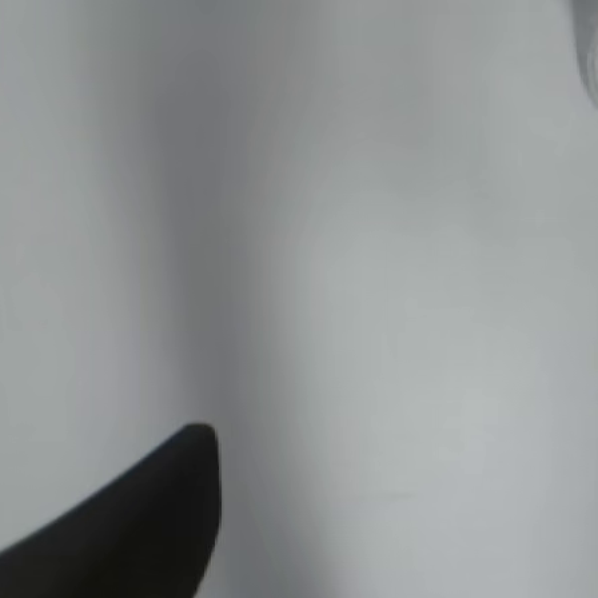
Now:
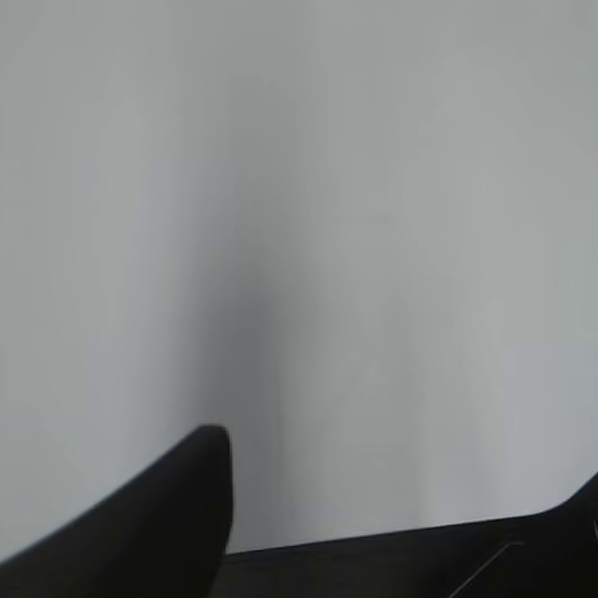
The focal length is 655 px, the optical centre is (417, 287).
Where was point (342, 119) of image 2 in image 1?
[356, 367]
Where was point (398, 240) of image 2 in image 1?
[424, 524]
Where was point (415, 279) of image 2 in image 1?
[444, 570]
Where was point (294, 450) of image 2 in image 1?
out of view
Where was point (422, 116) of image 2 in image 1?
[457, 362]
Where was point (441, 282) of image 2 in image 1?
[472, 573]
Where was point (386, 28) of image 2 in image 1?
[412, 233]
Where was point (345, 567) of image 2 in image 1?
out of view
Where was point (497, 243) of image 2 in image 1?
[539, 526]
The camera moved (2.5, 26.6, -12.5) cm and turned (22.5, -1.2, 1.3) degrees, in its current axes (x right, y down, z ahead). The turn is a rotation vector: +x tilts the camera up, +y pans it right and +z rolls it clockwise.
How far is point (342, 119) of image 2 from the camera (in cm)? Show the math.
Same point in image 1: (356, 367)
Lens distortion: small
Corrected for the turn = (356, 367) rotated by (-22.5, 1.2, -1.3) degrees = (368, 658)
Parallax in y = 658 - 119 = 539 px
Pixels from centre = 658 - 287 = 371 px
Depth = (focal length * move down - pixels from centre * move ahead) / parallax = (655 * 26.6 - 371 * (-12.5)) / 539 = (17423 - (-4637.5)) / 539 = 22060.5 / 539 = 40.9 cm
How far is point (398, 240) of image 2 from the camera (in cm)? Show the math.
Same point in image 1: (424, 524)
Lens distortion: small
Corrected for the turn = (424, 524) rotated by (-22.5, 1.2, -1.3) degrees = (452, 885)
Parallax in y = 885 - 240 = 645 px
Pixels from centre = 885 - 287 = 598 px
Depth = (focal length * move down - pixels from centre * move ahead) / parallax = (655 * 26.6 - 598 * (-12.5)) / 645 = (17423 - (-7475)) / 645 = 24898 / 645 = 38.6 cm
